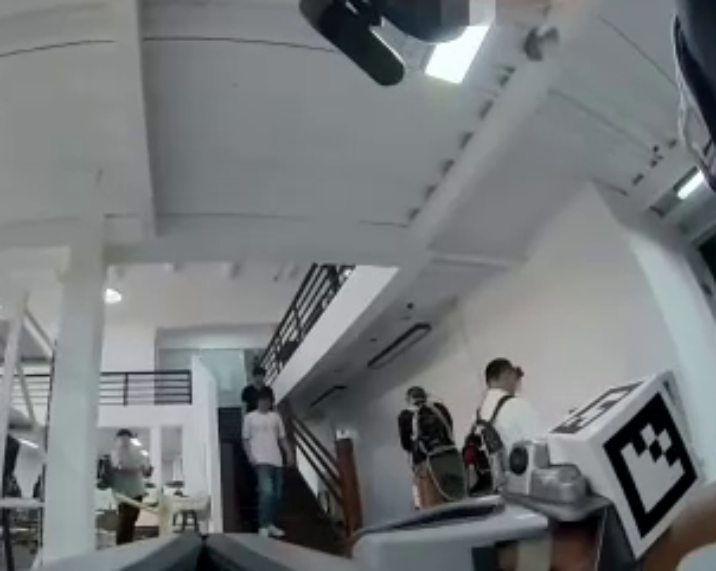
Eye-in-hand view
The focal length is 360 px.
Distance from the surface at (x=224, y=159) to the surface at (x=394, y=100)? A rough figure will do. 4 feet.
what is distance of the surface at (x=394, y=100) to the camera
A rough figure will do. 7 feet.
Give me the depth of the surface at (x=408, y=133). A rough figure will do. 8 feet.
